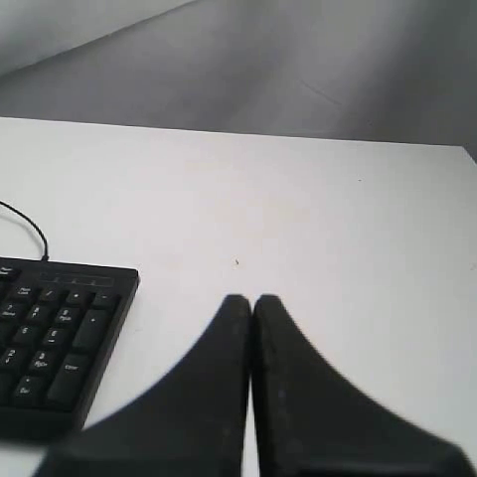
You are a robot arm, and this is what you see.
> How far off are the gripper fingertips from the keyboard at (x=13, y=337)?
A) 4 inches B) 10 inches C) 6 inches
B
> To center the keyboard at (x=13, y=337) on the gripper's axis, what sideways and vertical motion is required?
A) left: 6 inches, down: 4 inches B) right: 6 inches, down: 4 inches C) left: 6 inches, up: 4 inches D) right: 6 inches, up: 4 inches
A
